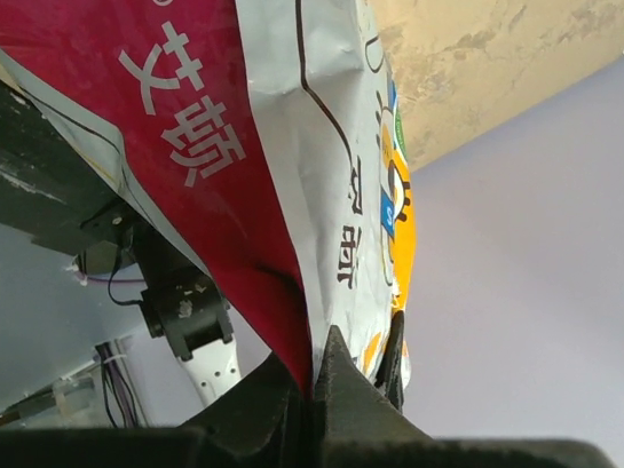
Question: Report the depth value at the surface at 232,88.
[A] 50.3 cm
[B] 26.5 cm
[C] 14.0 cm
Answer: [C]

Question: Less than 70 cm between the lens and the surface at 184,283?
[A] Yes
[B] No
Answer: [A]

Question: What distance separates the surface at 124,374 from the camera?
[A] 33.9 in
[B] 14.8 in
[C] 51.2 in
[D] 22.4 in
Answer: [A]

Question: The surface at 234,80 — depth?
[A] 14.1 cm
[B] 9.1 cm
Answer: [A]

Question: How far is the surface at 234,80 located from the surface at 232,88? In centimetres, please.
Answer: 0.2 cm

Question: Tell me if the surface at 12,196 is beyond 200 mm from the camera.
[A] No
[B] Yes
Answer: [B]

